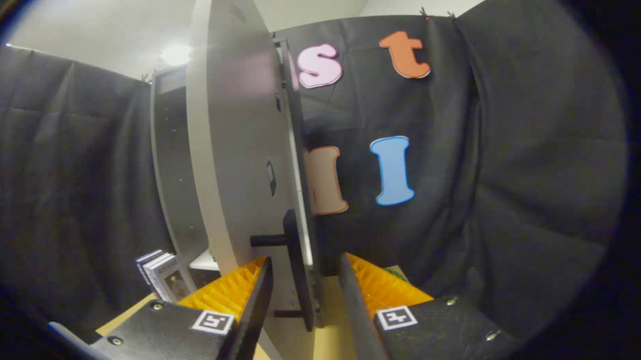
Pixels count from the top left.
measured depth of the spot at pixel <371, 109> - 79 cm
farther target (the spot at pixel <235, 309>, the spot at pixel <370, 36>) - The spot at pixel <370, 36>
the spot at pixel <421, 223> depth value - 83 cm
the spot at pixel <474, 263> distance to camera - 77 cm
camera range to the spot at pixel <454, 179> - 76 cm
